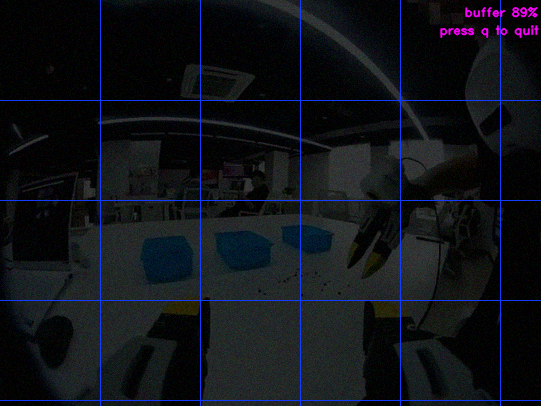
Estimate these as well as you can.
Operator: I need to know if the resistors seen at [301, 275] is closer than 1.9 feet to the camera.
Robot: yes
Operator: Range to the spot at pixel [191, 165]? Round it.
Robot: about 16 feet
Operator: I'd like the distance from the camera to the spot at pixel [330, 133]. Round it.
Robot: about 14 feet
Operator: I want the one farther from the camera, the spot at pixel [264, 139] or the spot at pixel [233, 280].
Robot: the spot at pixel [264, 139]
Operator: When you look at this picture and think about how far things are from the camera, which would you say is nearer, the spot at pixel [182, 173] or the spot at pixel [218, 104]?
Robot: the spot at pixel [218, 104]
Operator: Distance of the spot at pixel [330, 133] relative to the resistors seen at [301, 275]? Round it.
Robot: about 15 feet
